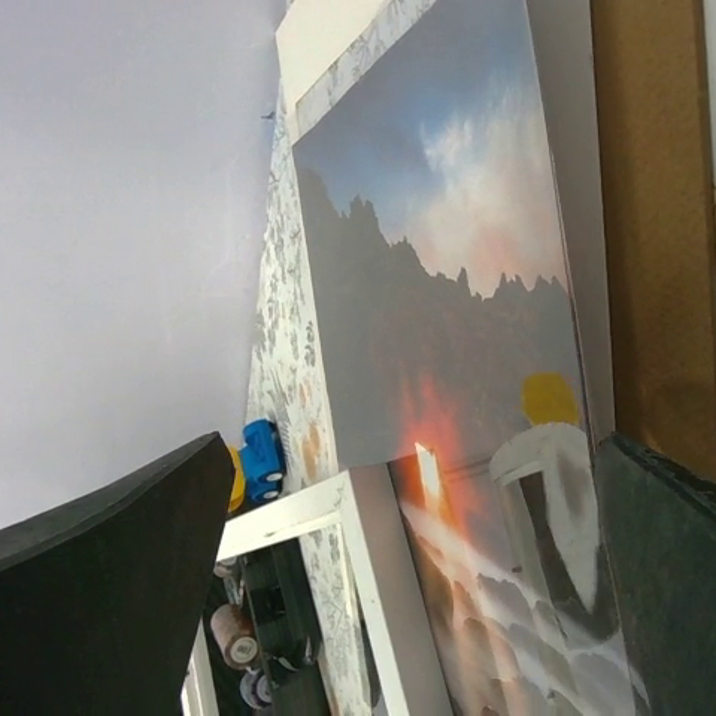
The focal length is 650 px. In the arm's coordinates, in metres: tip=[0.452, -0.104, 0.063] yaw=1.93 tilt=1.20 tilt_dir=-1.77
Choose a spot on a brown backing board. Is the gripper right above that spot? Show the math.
Brown backing board: at (649, 33)
Going straight down, the gripper lands at: (609, 400)
Offset right in the image ≈ 0.001 m
Offset up in the image ≈ 0.087 m
Image right, in the arm's axes = (cos(yaw), sin(yaw)) = (cos(1.93), sin(1.93)) = (-0.352, 0.936)
Image up, in the arm's axes = (-sin(yaw), cos(yaw)) = (-0.936, -0.352)
Move = offset right × image right + offset up × image up = 0.001 × (-0.352, 0.936) + 0.087 × (-0.936, -0.352) = (-0.082, -0.030) m
Goal = tip + move = (0.452, -0.104) + (-0.082, -0.030) = (0.370, -0.134) m
Length of the move = √((-0.082)² + (-0.030)²) = 0.087 m
Lined up (within 0.02 m)? 0.087 ≥ 0.02, so no
